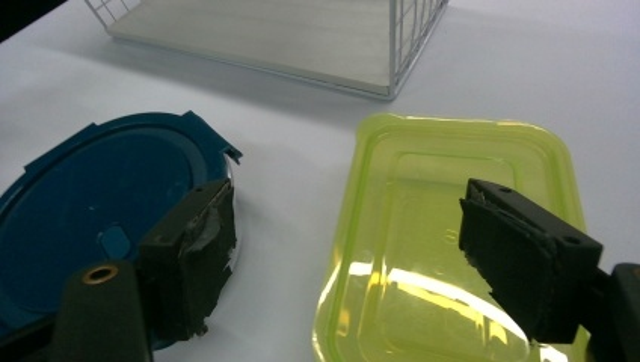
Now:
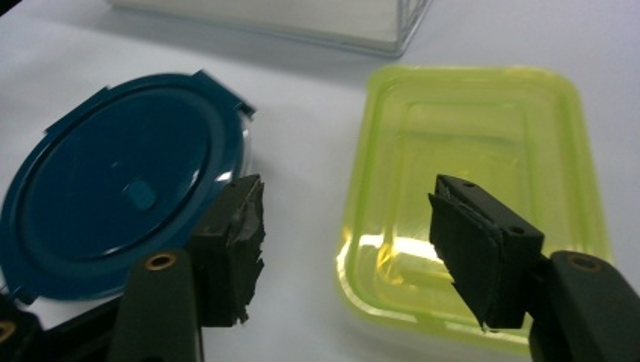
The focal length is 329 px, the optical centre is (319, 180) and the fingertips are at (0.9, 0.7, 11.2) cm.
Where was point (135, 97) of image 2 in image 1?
[120, 135]
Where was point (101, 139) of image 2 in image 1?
[81, 179]
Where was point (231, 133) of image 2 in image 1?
[215, 177]
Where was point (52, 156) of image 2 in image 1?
[27, 195]
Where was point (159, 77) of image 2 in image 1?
[147, 116]
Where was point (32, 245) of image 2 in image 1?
out of view
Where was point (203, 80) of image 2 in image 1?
[191, 121]
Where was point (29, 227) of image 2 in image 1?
out of view
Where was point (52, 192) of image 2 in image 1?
[18, 237]
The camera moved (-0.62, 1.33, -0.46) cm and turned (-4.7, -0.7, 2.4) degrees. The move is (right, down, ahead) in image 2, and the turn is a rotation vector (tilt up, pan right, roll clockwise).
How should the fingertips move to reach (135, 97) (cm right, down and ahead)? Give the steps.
Same point in image 1: (120, 135)
Lens distortion: small
Without the rotation = (120, 135) rotated by (4.7, 0.7, -2.4) degrees = (121, 116)
Disparity in y = 116 - 97 = 19 px
Pixels from centre = 116 - 180 = -64 px
Depth = (focal length · move down - pixels from centre · move ahead) / disparity = (329 · 1.33 - (-64) · (-0.46)) / 19 = (437.57 - 29.44) / 19 = 408.13 / 19 = 21.5 cm
Right of the camera = (x - centre x) · depth / focal length = (135 - 319) · 21.5 / 329 = -12.0 cm
Down from the camera = (y - centre y) · depth / focal length = (97 - 180) · 21.5 / 329 = -5.4 cm
From the fingertips = (right, down, depth) - fingertips = (-12.0, -5.4, 21.5) - (0.9, 0.7, 11.2) = (-12.9, -6.1, 10.3) cm
If I closed now, would that point be between the fingertips? no
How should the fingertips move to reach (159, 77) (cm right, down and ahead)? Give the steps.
Same point in image 1: (147, 116)
Lens distortion: small
Without the rotation = (147, 116) rotated by (4.7, 0.7, -2.4) degrees = (146, 95)
Disparity in y = 95 - 77 = 18 px
Pixels from centre = 95 - 180 = -85 px
Depth = (focal length · move down - pixels from centre · move ahead) / disparity = (329 · 1.33 - (-85) · (-0.46)) / 18 = (437.57 - 39.1) / 18 = 398.47 / 18 = 22.1 cm
Right of the camera = (x - centre x) · depth / focal length = (159 - 319) · 22.1 / 329 = -10.7 cm
Down from the camera = (y - centre y) · depth / focal length = (77 - 180) · 22.1 / 329 = -6.9 cm
From the fingertips = (right, down, depth) - fingertips = (-10.7, -6.9, 22.1) - (0.9, 0.7, 11.2) = (-11.6, -7.6, 10.9) cm
If I closed now, would that point be between the fingertips? no
